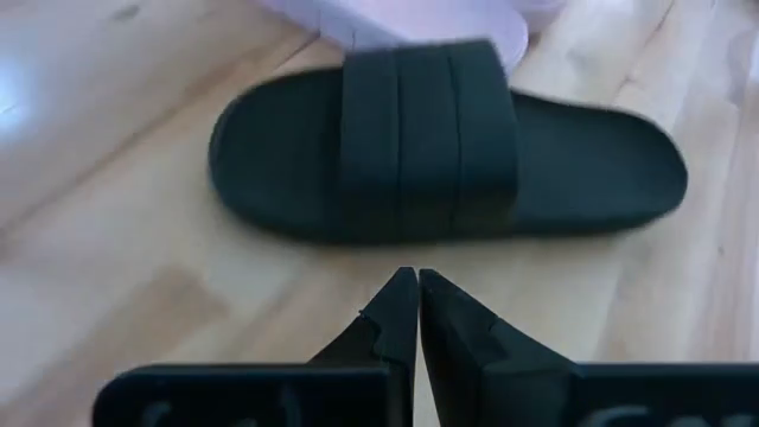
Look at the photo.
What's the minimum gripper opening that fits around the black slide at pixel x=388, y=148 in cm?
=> 8.5
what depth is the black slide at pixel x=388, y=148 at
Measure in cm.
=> 14.7
